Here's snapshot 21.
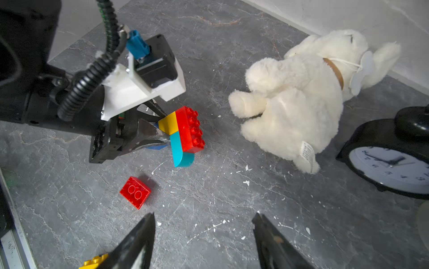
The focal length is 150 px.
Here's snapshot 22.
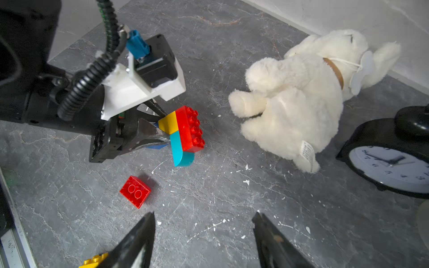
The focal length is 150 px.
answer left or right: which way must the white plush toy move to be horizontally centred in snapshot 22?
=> left
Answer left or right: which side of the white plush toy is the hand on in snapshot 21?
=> left
